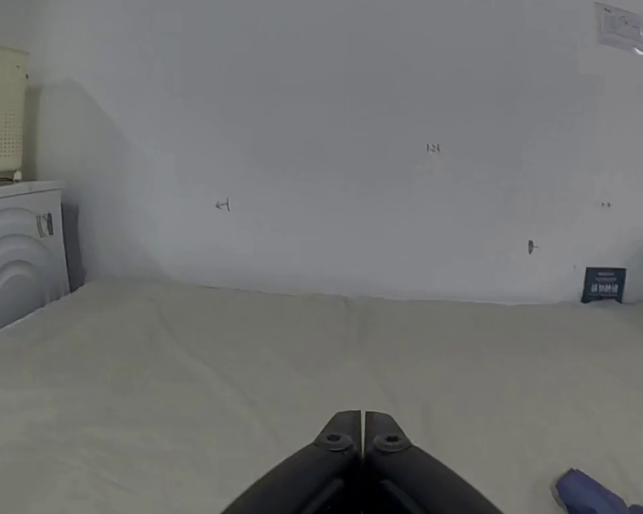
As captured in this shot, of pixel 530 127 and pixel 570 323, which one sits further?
pixel 530 127

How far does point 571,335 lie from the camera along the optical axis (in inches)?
31.28

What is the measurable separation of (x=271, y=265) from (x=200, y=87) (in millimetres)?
620

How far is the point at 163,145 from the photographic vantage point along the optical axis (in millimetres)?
1168

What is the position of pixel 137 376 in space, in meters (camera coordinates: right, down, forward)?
(-0.335, 0.214, 0.620)

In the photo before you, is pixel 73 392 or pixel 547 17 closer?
pixel 73 392

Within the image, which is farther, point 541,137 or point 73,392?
point 541,137

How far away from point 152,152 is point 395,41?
858mm

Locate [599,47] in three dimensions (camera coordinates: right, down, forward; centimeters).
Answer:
(89.1, -69.4, 88.8)

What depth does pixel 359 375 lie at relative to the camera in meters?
0.664

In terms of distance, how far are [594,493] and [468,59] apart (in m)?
1.111

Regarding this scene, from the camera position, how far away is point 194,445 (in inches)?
18.31

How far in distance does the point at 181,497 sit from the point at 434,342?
603 mm

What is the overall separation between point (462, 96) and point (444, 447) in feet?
3.126

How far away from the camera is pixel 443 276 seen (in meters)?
1.123

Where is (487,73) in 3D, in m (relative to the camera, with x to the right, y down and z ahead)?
(0.486, -0.556, 0.977)

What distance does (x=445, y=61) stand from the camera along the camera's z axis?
3.248 feet

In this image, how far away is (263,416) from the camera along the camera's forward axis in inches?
21.27

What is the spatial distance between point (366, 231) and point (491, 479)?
0.823 meters

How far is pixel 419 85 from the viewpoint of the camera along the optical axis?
3.335ft

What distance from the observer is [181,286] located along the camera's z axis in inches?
44.56
